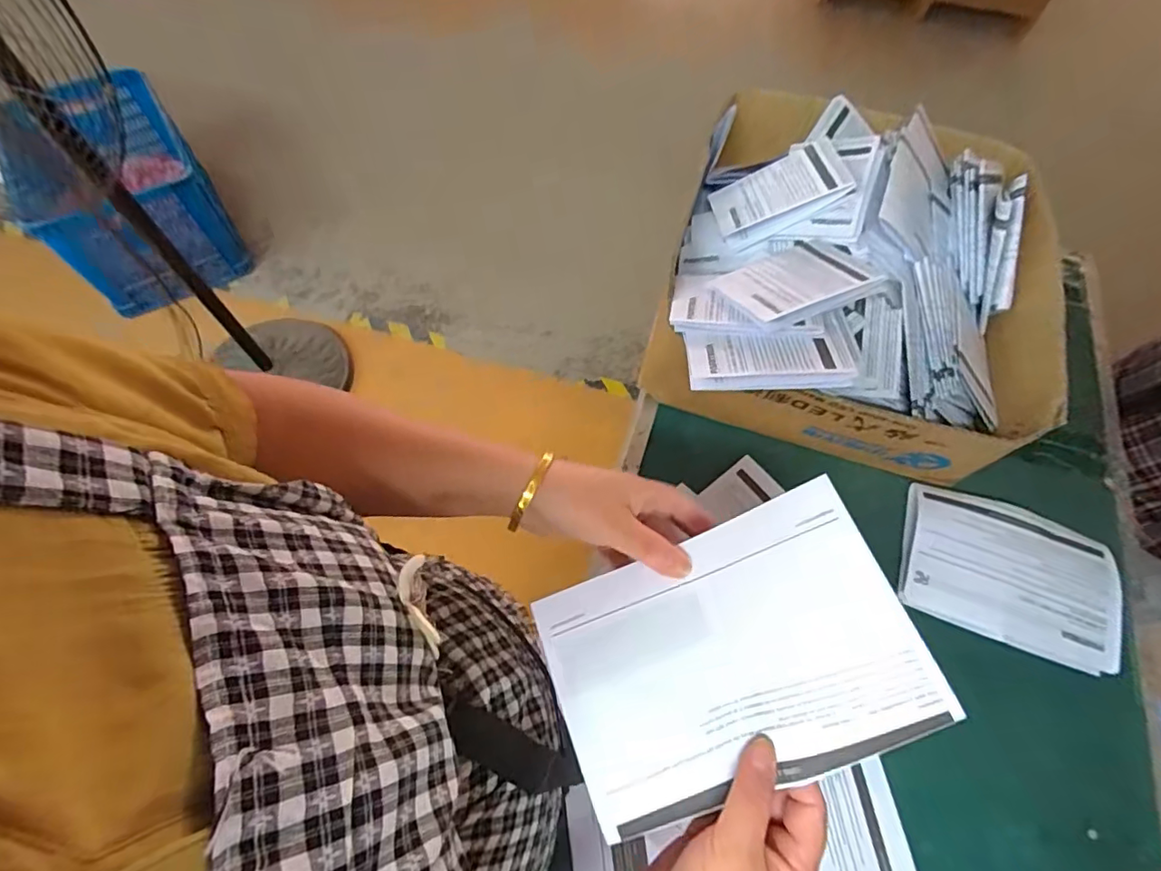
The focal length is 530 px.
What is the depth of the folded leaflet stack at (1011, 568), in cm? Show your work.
Opposite edges: (903, 535), (1123, 618)
Actual size ≈ 26.2 cm
Apparent size = √((1123 - 903)² + (618 - 535)²) = 235 px
Distance = focal length · actual size / apparent size = 530 · 26.2 / 235 = 59.1 cm
